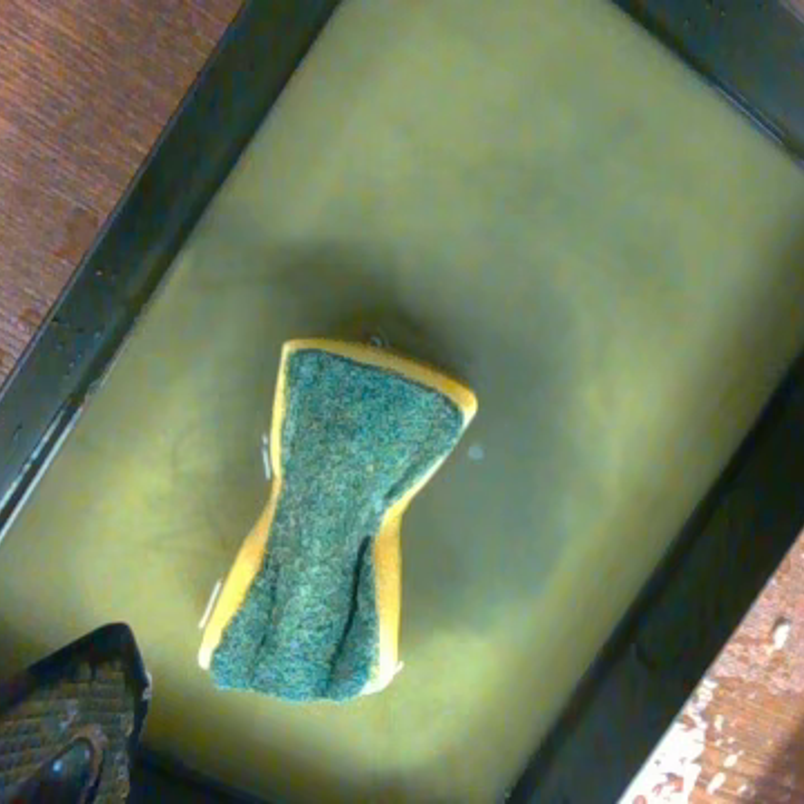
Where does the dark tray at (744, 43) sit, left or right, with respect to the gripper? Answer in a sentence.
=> To reach the dark tray at (744, 43), the hand has to go right.
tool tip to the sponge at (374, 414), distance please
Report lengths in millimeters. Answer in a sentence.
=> The straight-line distance between the gripper tips and the sponge at (374, 414) is 96 millimeters.
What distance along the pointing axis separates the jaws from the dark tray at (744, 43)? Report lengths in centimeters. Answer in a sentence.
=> The along-axis distance from the fingertips to the dark tray at (744, 43) works out to 15.2 centimeters.
